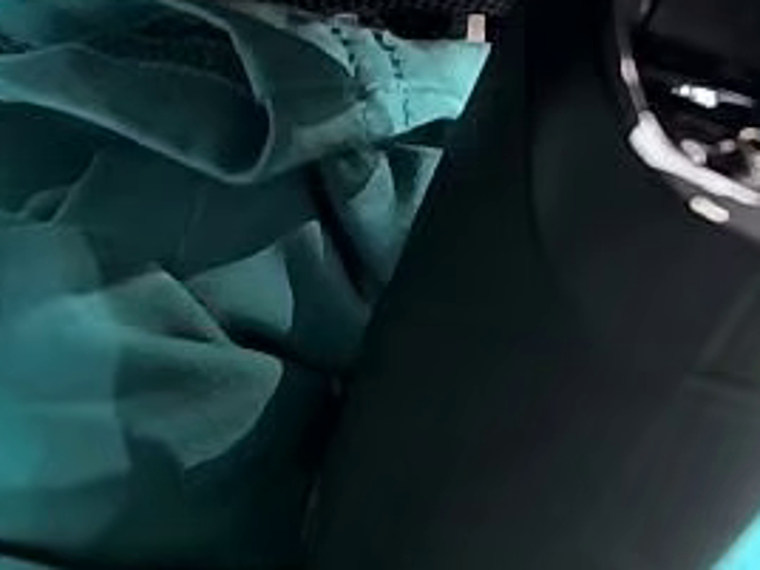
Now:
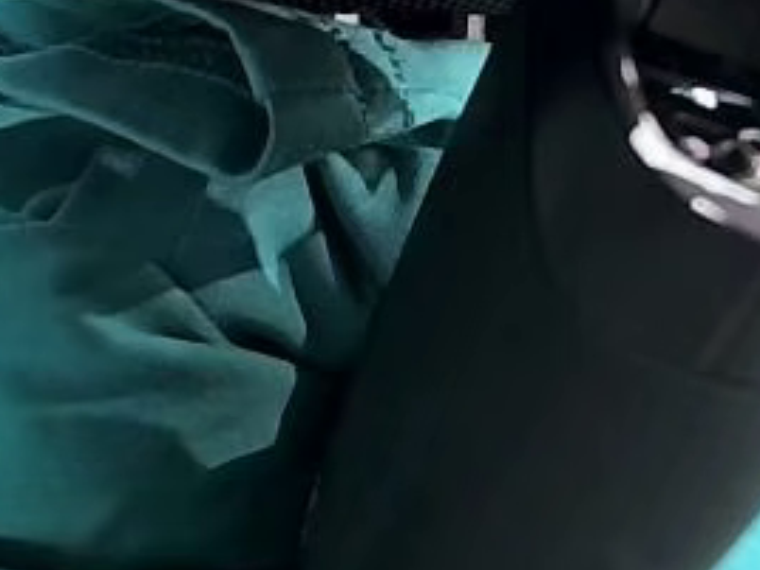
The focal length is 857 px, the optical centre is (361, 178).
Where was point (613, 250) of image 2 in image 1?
on the gripper
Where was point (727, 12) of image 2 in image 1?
on the gripper
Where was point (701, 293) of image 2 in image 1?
on the gripper
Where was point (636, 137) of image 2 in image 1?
on the gripper
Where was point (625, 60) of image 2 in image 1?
on the gripper
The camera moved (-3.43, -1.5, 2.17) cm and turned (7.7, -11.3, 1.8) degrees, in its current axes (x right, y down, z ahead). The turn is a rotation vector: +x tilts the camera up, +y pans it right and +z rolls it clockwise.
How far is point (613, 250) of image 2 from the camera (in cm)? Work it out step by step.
In image 1: it moves with the camera, so can't triangulate
Estimated depth ~ 6.1 cm
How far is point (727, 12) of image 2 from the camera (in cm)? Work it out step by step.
In image 1: it moves with the camera, so can't triangulate
Estimated depth ~ 6.2 cm
